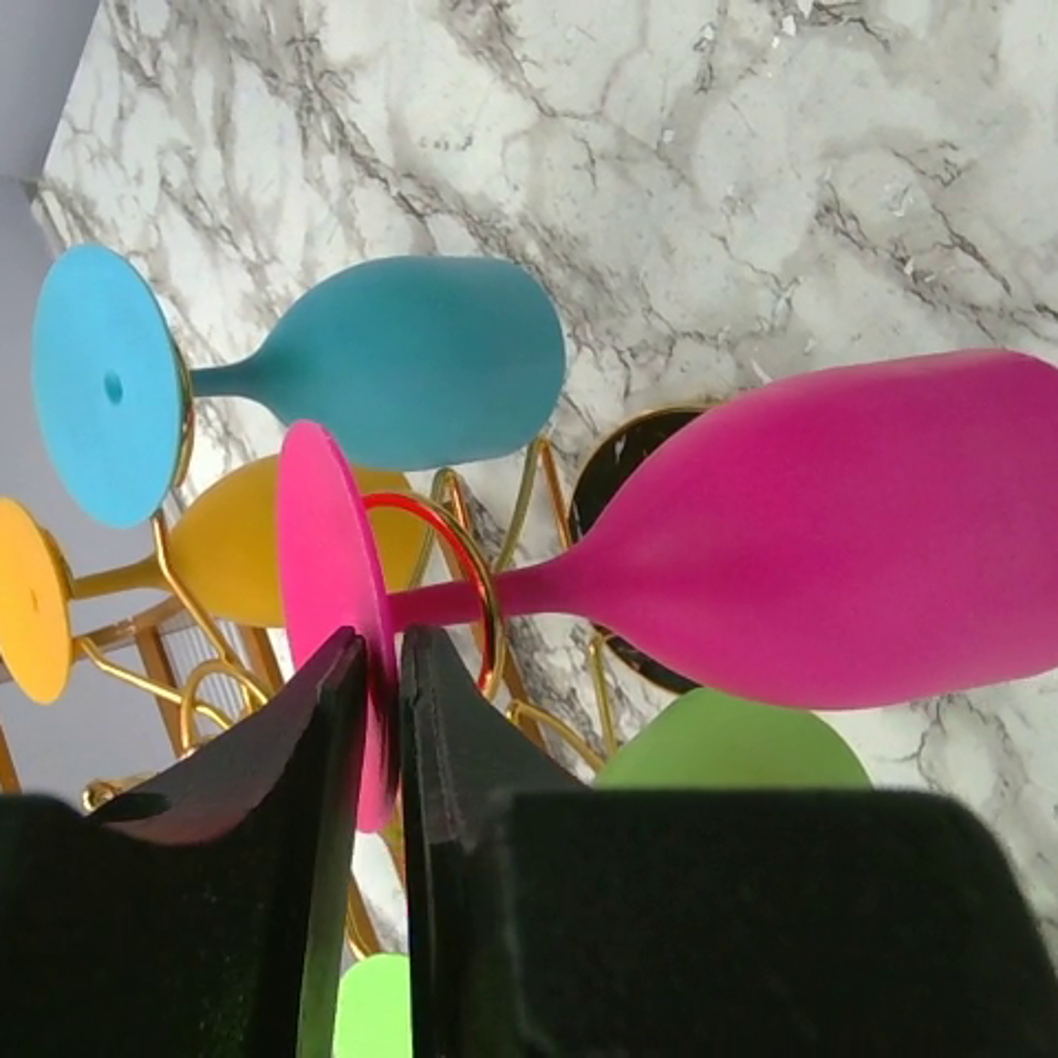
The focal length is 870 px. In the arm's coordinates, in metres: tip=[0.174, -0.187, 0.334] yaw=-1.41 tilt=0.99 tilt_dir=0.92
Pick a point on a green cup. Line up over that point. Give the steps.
Green cup: pixel (715, 739)
Spot straight below the gripper: (475, 618)
Error right in the picture ≈ -0.011 m (measured in the arm's xy plane; from this camera angle, the point appears right of the landing spot)
Error up in the picture ≈ -0.071 m
Picture right, in the arm's axes = (cos(yaw), sin(yaw)) = (cos(-1.41), sin(-1.41)) = (0.160, -0.987)
Picture up, in the arm's axes = (-sin(yaw), cos(yaw)) = (0.987, 0.160)
Move = error right × picture right + error up × picture up = -0.011 × (0.160, -0.987) + (-0.071) × (0.987, 0.160) = (-0.072, -0.001) m
Goal = tip + move = (0.174, -0.187) + (-0.072, -0.001) = (0.102, -0.188) m
Length of the move = √((-0.072)² + (-0.001)²) = 0.072 m
Lined up already (within 0.02 m)? 0.072 ≥ 0.02, so no
